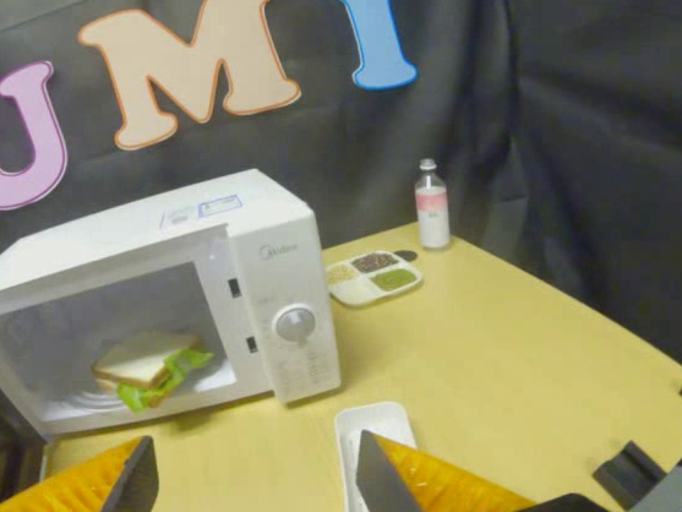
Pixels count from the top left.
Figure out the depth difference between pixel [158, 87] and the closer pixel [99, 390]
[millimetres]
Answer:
190 mm farther.
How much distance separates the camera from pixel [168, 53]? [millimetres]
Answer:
Estimated at 570 mm.
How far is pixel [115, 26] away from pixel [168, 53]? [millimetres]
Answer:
Approximately 125 mm.
